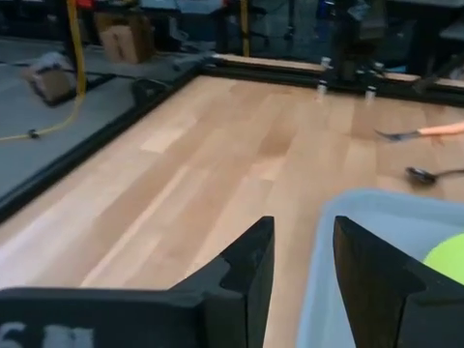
- In gripper-forward terms, how far away is the dark spoon at (419, 174) from the tips? Answer in mm. Tell me briefly.
- 339 millimeters or so.
- How much lateral travel brings the tool tip in line with the dark spoon at (419, 174)? Answer in mm. Tell me briefly.
- Just about 202 millimeters right.
